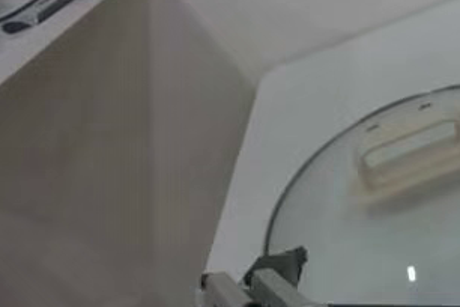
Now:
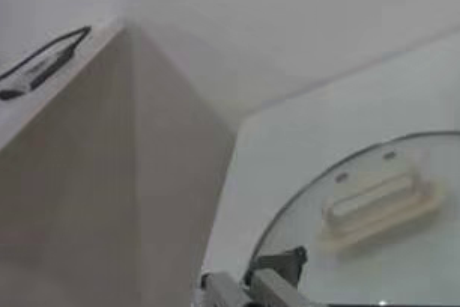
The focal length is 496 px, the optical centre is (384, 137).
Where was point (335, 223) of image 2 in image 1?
[369, 173]
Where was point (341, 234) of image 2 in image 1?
[375, 185]
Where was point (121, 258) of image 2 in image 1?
[135, 215]
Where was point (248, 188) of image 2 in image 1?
[270, 141]
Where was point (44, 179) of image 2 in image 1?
[57, 131]
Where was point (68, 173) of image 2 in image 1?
[82, 125]
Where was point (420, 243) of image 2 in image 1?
out of view
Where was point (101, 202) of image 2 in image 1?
[116, 157]
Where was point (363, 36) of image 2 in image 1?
out of view
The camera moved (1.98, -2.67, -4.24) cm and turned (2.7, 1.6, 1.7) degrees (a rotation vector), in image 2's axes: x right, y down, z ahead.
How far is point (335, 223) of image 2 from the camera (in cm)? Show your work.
Same point in image 1: (369, 173)
Lens distortion: small
Corrected for the turn = (369, 173) rotated by (-2.7, -1.6, -1.7) degrees = (356, 197)
Shift in y = 197 - 223 = -26 px
Pixels from centre = 197 - 137 = 60 px
Depth = (focal length × move down - pixels from centre × move ahead) / shift = (496 × (-2.67) - 60 × (-4.24)) / (-26) = (-1324.32 - (-254.4)) / (-26) = -1069.92 / (-26) = 41.2 cm
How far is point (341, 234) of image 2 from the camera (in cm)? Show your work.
Same point in image 1: (375, 185)
Lens distortion: small
Corrected for the turn = (375, 185) rotated by (-2.7, -1.6, -1.7) degrees = (363, 209)
Shift in y = 209 - 234 = -25 px
Pixels from centre = 209 - 137 = 72 px
Depth = (focal length × move down - pixels from centre × move ahead) / shift = (496 × (-2.67) - 72 × (-4.24)) / (-25) = (-1324.32 - (-305.28)) / (-25) = -1019.04 / (-25) = 40.8 cm
